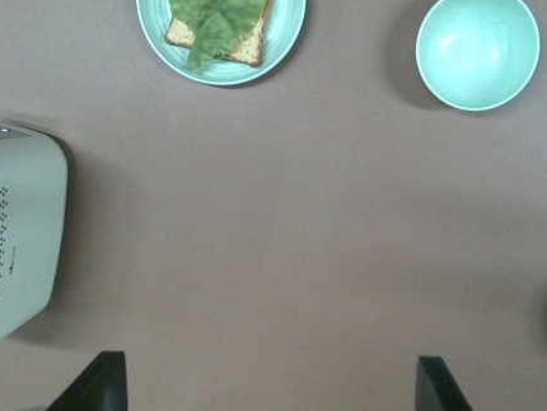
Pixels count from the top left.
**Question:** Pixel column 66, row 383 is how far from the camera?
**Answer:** Seen from the camera, pixel column 66, row 383 lies at a depth of 0.712 meters.

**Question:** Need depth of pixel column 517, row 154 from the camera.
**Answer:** The camera sees pixel column 517, row 154 at a depth of 0.591 meters.

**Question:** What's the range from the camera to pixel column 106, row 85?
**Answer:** The camera is separated from pixel column 106, row 85 by 0.629 meters.

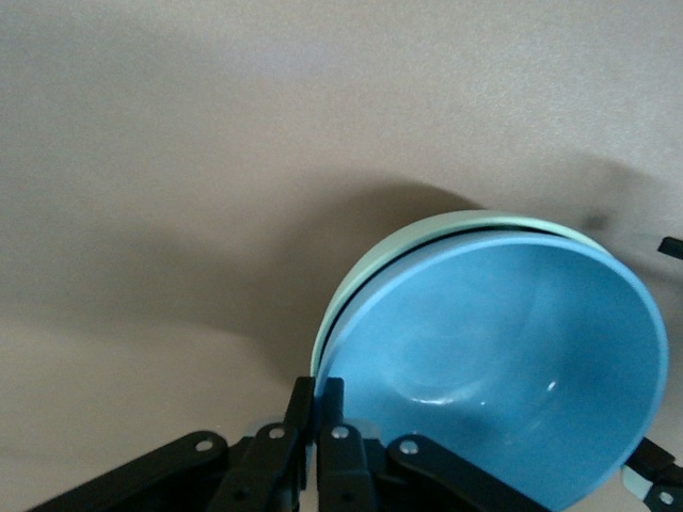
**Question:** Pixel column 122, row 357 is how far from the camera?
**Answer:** Seen from the camera, pixel column 122, row 357 lies at a depth of 0.220 meters.

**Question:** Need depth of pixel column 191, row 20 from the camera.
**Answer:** The camera sees pixel column 191, row 20 at a depth of 0.160 meters.

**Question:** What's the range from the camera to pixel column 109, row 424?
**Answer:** The camera is separated from pixel column 109, row 424 by 0.237 meters.

